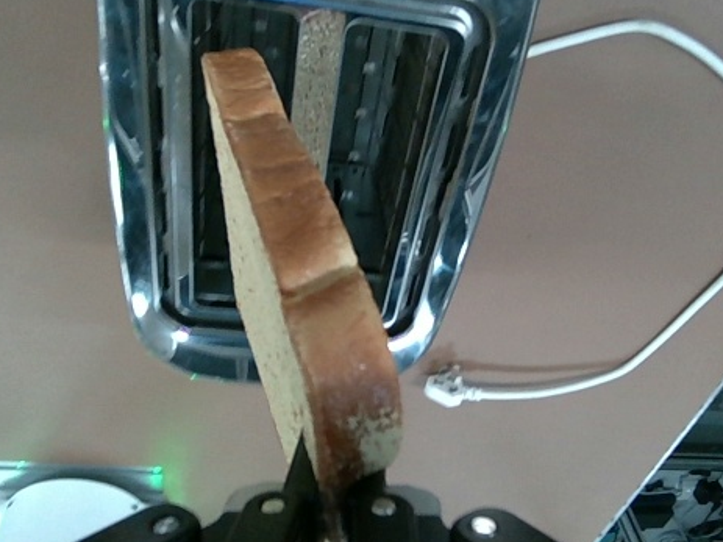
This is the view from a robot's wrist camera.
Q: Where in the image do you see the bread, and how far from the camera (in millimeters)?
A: (292,294), 116 mm
